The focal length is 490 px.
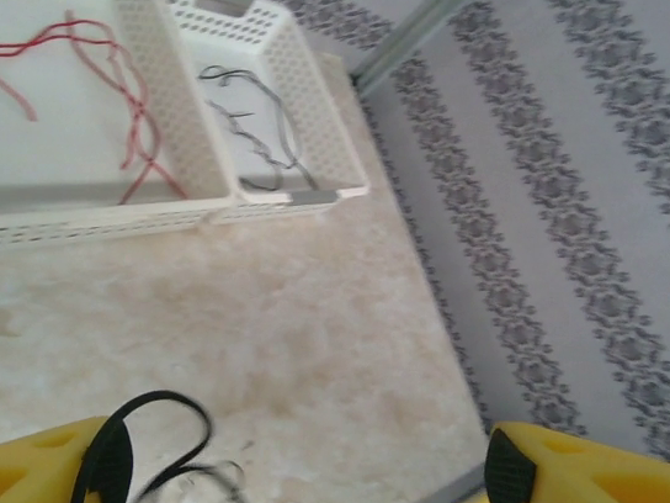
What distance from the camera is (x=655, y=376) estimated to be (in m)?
0.625

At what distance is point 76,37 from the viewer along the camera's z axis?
0.513 meters

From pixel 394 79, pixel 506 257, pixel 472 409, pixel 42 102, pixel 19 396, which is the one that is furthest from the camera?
pixel 394 79

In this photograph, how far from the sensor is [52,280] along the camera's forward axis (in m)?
0.400

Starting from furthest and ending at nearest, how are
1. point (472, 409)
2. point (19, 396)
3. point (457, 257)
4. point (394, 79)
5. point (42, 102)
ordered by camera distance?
point (394, 79), point (457, 257), point (472, 409), point (42, 102), point (19, 396)

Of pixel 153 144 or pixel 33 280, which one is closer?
pixel 33 280

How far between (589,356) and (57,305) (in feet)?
2.158

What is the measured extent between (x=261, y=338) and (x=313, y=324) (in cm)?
7.9

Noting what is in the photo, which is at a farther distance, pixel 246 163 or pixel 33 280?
pixel 246 163

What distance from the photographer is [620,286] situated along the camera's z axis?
65.3 cm

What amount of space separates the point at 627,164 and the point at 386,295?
35.3 cm

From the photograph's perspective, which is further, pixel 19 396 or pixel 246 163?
pixel 246 163

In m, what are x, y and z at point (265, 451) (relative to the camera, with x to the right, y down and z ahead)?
(-0.068, 0.196, 0.465)

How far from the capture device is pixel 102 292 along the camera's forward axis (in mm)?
424

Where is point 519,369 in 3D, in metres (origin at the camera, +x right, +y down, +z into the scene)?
(0.279, 0.179, 0.746)

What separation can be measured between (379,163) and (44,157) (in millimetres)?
523

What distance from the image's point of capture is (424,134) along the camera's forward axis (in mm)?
860

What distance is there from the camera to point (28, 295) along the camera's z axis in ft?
1.256

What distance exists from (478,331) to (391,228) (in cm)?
21.9

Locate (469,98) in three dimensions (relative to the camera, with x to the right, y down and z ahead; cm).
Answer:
(21.6, -24.6, 80.0)

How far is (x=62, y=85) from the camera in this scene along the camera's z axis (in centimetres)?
48.1

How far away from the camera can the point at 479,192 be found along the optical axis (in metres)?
0.791

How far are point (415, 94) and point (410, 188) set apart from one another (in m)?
0.164
